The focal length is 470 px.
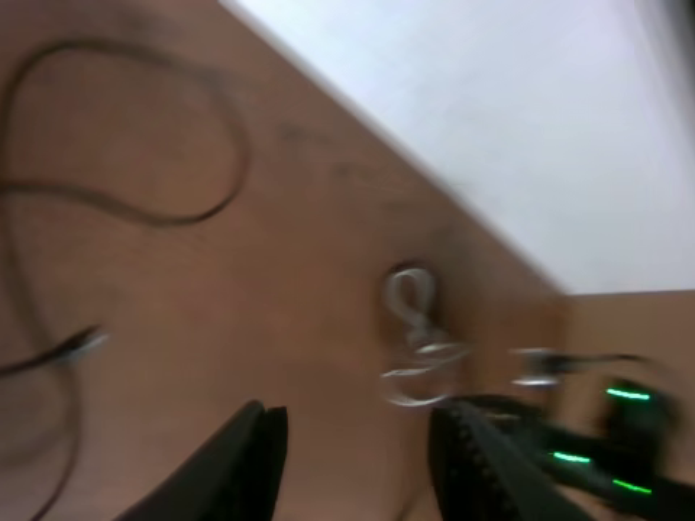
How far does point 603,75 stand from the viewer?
51.7cm

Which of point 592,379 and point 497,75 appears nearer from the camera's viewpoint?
point 497,75

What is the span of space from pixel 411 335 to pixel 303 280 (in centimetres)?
22.6

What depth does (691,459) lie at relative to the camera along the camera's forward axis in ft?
2.821

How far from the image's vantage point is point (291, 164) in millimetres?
588

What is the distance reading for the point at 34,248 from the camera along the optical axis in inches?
15.54

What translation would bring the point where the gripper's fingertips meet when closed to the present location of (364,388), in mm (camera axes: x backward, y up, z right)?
(-549, -142, 22)

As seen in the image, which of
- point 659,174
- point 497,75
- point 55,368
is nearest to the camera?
point 55,368

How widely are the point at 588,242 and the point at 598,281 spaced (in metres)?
0.210

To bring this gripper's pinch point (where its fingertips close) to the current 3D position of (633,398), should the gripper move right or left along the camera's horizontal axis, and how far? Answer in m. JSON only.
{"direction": "right", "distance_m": 0.283}

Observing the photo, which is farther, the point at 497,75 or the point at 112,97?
the point at 497,75

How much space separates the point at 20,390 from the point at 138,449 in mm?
114

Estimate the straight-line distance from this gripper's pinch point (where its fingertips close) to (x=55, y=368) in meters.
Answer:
0.395

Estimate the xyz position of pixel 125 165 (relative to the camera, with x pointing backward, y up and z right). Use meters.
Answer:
(-0.450, 0.090, -0.211)

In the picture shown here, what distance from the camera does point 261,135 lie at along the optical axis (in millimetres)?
560

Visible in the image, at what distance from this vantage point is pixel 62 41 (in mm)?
421

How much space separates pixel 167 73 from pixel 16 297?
258mm

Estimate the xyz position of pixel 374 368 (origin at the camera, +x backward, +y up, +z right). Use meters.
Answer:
(-0.661, -0.152, 0.038)

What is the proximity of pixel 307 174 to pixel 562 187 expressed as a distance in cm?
41.4

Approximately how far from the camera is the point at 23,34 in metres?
0.401

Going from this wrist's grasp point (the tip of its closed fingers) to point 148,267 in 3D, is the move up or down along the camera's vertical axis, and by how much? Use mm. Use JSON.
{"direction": "up", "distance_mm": 28}

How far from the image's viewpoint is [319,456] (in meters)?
0.584

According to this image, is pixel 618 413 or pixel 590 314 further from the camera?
pixel 590 314

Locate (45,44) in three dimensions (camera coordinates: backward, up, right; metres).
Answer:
(-0.411, 0.188, -0.262)

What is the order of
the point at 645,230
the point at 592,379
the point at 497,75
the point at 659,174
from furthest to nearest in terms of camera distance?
1. the point at 592,379
2. the point at 645,230
3. the point at 659,174
4. the point at 497,75

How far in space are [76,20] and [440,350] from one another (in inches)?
25.30

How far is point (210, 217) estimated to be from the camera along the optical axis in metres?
0.507
